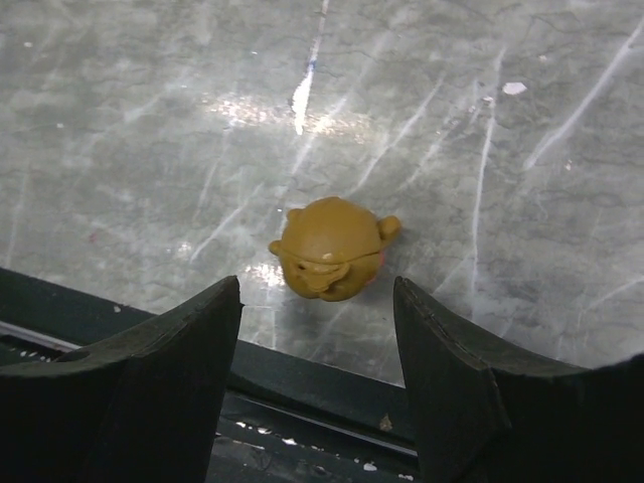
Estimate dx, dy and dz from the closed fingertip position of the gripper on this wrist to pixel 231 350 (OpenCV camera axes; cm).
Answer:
(-2.8, 2.0, -1.4)

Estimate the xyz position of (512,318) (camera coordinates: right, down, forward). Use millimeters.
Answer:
(76, 33, 163)

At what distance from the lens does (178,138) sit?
0.613 feet

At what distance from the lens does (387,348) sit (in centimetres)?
17.4

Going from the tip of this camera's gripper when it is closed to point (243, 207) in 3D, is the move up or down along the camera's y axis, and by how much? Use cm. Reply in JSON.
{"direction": "up", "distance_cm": 3.3}

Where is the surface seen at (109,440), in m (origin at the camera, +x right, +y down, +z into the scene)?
(-0.036, 0.033, 0.063)

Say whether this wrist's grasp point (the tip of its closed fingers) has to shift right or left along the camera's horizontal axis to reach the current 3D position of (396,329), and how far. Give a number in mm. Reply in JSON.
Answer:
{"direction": "right", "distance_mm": 29}

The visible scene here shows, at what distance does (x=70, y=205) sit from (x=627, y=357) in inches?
10.36

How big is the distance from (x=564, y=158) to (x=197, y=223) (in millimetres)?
161

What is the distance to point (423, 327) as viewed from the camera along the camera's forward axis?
10.0 centimetres

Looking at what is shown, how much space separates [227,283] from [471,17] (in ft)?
0.467

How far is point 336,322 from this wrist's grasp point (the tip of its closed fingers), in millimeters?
35

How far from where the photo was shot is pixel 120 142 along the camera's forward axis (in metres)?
0.193

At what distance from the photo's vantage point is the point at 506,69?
0.518 feet

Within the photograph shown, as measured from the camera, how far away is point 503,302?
0.164 metres

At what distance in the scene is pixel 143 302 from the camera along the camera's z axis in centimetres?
19.6

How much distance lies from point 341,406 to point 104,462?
133 millimetres

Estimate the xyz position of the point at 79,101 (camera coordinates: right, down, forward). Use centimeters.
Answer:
(-12.5, -6.9, 19.6)

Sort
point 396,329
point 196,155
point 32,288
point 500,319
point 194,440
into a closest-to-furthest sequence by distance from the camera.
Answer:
point 194,440
point 396,329
point 500,319
point 196,155
point 32,288

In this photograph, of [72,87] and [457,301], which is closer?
[457,301]

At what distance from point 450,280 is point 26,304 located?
22.0 cm

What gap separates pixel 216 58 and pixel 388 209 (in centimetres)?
10.5

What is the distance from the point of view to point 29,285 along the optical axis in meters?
0.210

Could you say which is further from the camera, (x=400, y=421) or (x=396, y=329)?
(x=400, y=421)

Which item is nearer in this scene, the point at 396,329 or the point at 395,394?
the point at 396,329

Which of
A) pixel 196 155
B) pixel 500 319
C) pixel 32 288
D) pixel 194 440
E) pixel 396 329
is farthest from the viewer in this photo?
pixel 32 288

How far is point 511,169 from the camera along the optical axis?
0.524 feet
